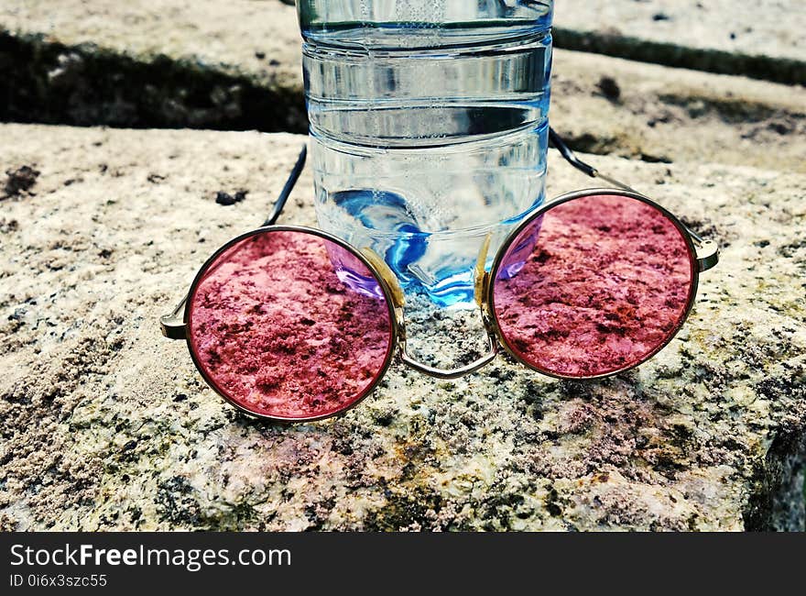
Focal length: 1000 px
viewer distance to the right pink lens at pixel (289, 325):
24.9 cm.
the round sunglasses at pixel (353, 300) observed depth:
25.8 cm.
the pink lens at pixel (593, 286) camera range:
26.2 cm.
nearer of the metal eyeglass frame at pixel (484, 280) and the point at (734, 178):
The metal eyeglass frame at pixel (484, 280).
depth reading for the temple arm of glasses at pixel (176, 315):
24.3 cm.
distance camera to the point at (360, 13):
26.4 cm.
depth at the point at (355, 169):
27.9 cm.
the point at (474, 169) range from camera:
27.8 cm.
